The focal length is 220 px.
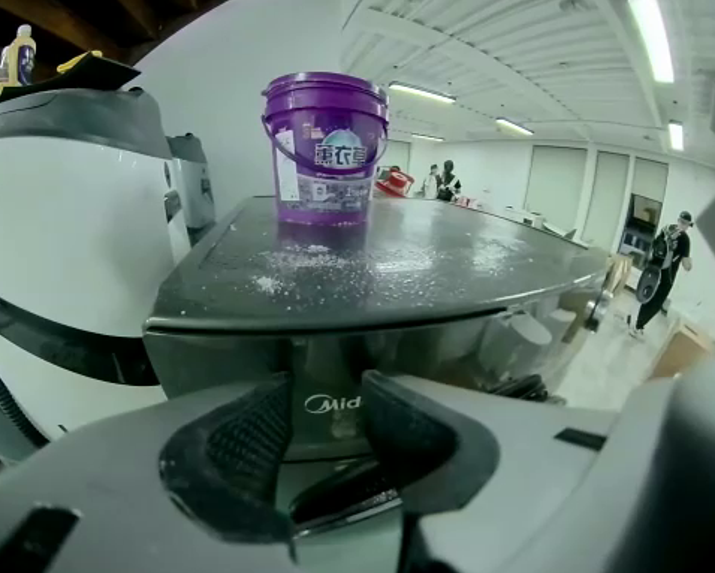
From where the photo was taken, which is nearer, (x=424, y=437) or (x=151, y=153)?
(x=424, y=437)

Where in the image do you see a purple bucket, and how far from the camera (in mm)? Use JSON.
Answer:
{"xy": [326, 151], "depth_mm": 226}

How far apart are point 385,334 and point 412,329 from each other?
0.049ft

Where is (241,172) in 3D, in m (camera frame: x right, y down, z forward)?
(-0.705, -0.699, 1.159)

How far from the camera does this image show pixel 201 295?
4.25 inches

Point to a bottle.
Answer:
(20, 56)

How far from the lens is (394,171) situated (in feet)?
2.499

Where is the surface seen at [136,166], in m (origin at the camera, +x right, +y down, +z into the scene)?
(-0.324, -0.173, 0.210)

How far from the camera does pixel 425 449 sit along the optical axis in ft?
0.263

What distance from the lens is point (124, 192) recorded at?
19.5 cm

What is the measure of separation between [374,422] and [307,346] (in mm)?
53

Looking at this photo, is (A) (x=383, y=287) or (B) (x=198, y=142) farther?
(B) (x=198, y=142)

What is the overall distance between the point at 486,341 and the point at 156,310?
0.657ft

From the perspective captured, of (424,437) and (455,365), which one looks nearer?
(424,437)

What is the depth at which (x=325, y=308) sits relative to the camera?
0.374 feet

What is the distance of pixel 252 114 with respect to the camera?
3.380ft

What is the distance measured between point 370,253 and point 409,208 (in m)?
0.339

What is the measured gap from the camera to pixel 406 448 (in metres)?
0.090

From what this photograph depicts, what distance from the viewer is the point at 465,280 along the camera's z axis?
0.521ft
